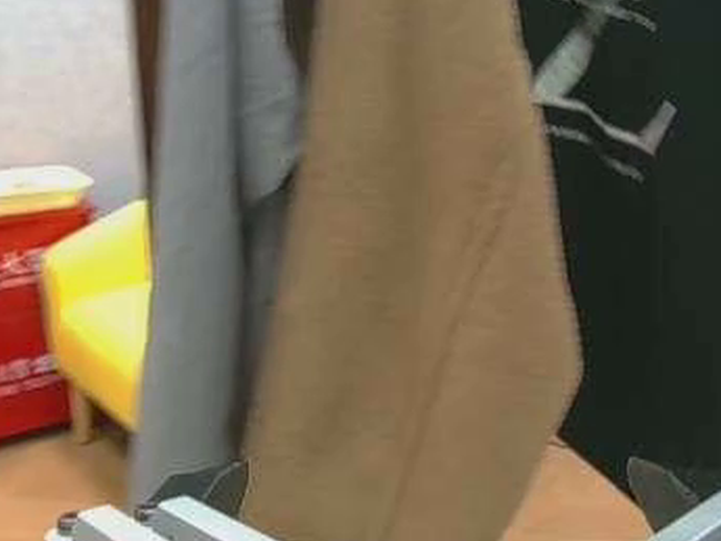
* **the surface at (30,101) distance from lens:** 209.3 cm.
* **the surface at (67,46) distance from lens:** 212.0 cm.
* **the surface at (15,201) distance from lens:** 189.9 cm.
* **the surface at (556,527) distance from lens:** 173.0 cm.
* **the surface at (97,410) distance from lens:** 203.8 cm.
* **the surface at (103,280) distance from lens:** 192.1 cm.
